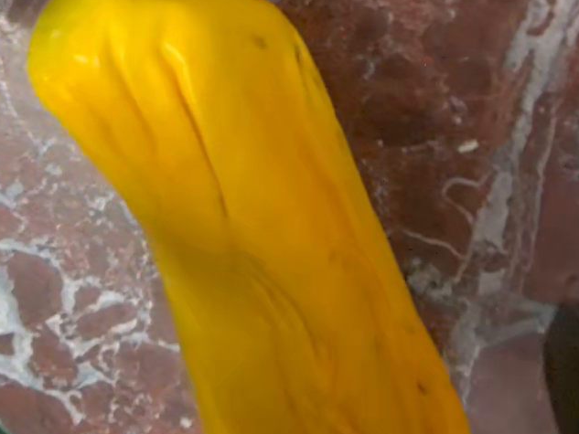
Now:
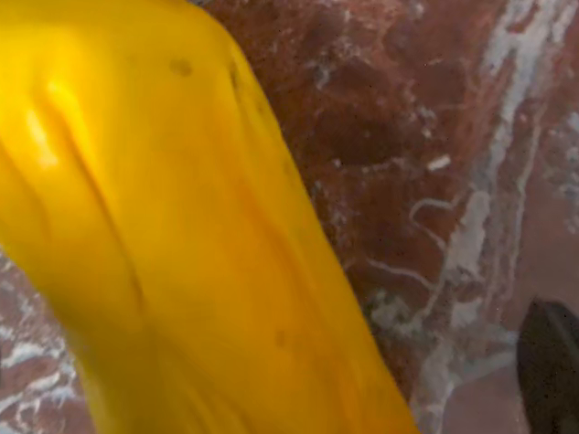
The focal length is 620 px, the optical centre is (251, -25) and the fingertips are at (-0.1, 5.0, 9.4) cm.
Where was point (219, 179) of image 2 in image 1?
[287, 132]
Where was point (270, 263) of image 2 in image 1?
[324, 202]
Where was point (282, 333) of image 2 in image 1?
[333, 252]
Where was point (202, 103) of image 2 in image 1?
[274, 71]
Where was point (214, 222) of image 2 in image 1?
[283, 162]
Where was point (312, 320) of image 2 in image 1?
[356, 250]
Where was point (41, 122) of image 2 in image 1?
[157, 71]
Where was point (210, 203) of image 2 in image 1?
[280, 148]
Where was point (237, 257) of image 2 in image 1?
[299, 192]
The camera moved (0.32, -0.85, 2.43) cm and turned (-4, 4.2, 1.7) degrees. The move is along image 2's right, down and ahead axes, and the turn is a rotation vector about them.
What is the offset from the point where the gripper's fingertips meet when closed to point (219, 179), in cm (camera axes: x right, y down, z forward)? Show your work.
Match in image 1: (287, 132)
Lens distortion: small
With the camera's turn undone = (287, 132) rotated by (4, -4.2, -1.7) degrees = (245, 86)
Shift in y = 86 - 179 = -93 px
Pixels from centre = 86 - (-25) = 111 px
Depth = (focal length * move down - pixels from centre * move ahead) / shift = (620 * (-0.85) - 111 * 2.43) / (-93) = (-527 - 269.73) / (-93) = -796.73 / (-93) = 8.6 cm
Right of the camera ≈ -0.4 cm
Down from the camera ≈ 2.6 cm
From the fingertips = (right, down, depth) - fingertips = (-0.4, 2.6, 8.6) - (-0.1, 5.0, 9.4) = (-0.3, -2.4, -0.8) cm
Between the fingers? no
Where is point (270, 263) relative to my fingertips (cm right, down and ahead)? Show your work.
Match in image 1: (324, 202)
Lens distortion: small
With the camera's turn undone = (324, 202) rotated by (4, -4.2, -1.7) degrees = (283, 151)
Shift in y = 151 - 263 = -112 px
Pixels from centre = 151 - (-25) = 176 px
Depth = (focal length * move down - pixels from centre * move ahead) / shift = (620 * (-0.85) - 176 * 2.43) / (-112) = (-527 - 427.68) / (-112) = -954.68 / (-112) = 8.5 cm
Right of the camera ≈ 0.3 cm
Down from the camera ≈ 3.7 cm
From the fingertips = (right, down, depth) - fingertips = (0.3, 3.7, 8.5) - (-0.1, 5.0, 9.4) = (0.4, -1.3, -0.9) cm
Between the fingers? maybe
